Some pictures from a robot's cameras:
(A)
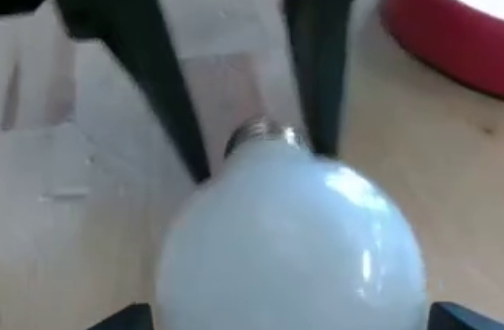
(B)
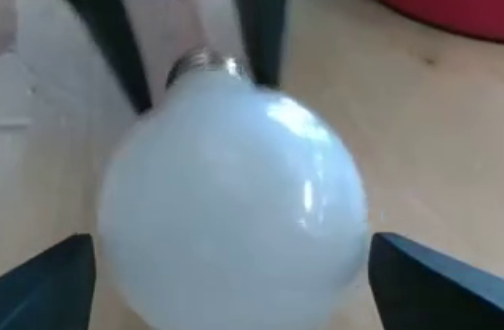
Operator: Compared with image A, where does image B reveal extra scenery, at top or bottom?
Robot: Bottom
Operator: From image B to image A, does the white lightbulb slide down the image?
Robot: Yes
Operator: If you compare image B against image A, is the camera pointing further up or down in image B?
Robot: Down
